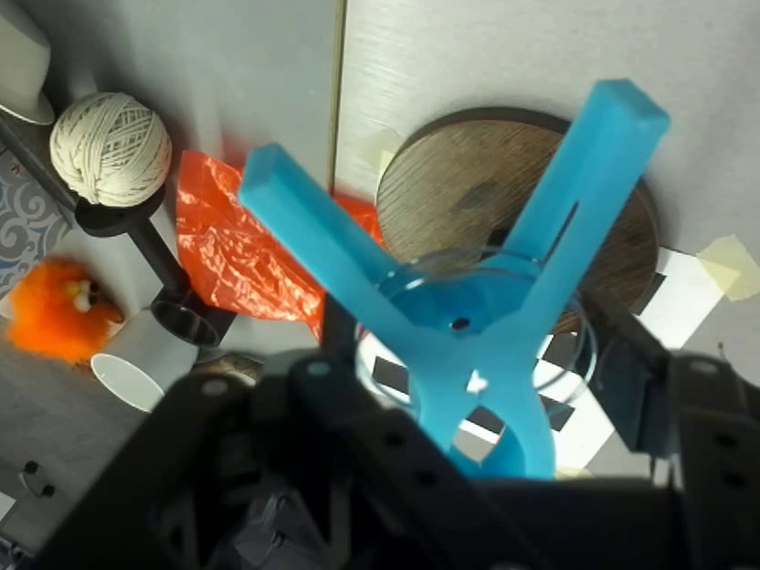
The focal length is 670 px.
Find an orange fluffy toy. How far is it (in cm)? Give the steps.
Position in the image: (66, 312)
Endpoints: (25, 351), (93, 280)
Apparent size = √((93 - 25)² + (351 - 280)²) = 98 px
Physical size ≈ 10.0 cm
Distance = focal length × physical size / apparent size = 670 × 10.0 / 98 = 68.4 cm
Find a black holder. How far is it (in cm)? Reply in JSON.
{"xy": [195, 321], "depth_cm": 60.2}
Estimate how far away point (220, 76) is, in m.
0.422
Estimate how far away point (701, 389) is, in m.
0.115
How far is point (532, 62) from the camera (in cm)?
33.8
